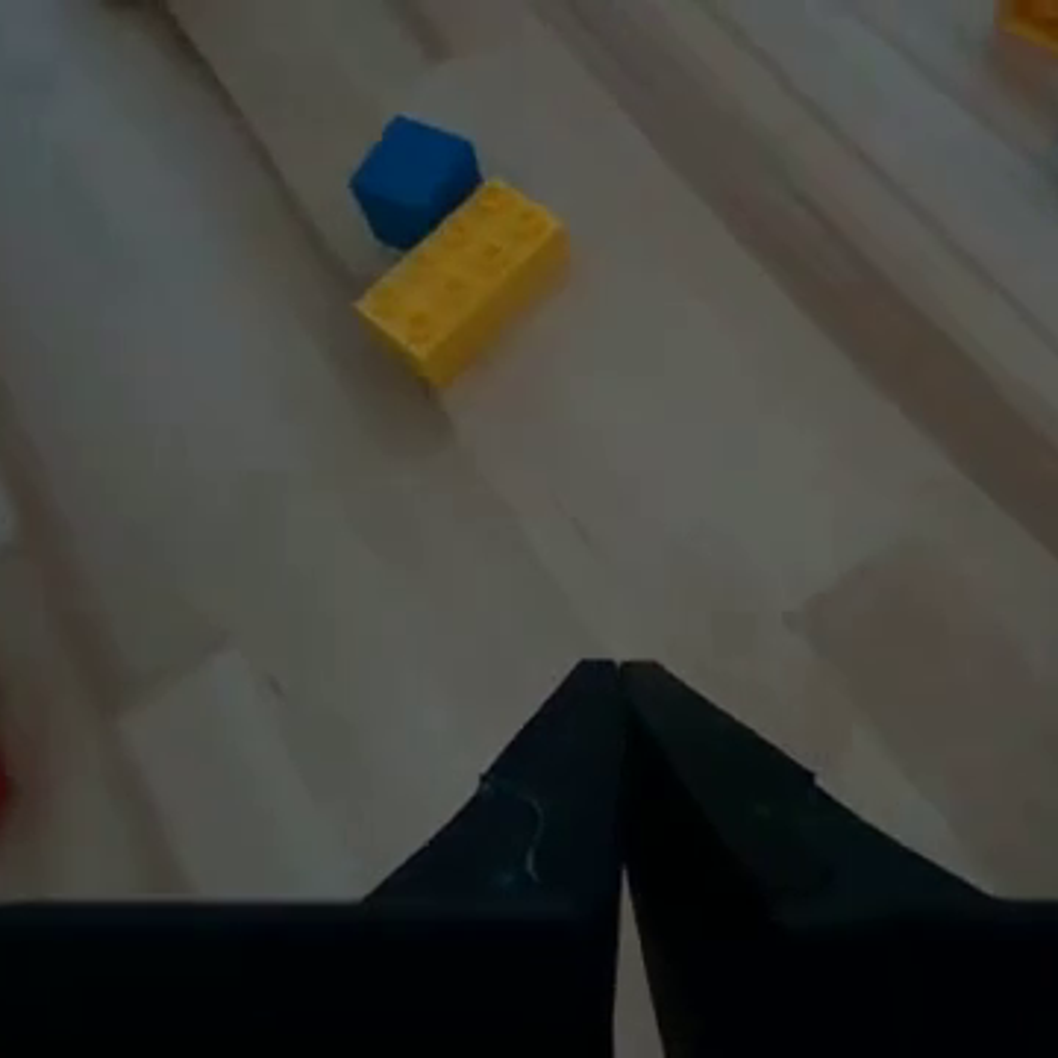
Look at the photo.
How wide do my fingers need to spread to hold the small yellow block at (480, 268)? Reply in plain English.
About 0.035 m.
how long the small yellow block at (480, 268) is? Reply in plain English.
It comes to about 0.064 m.
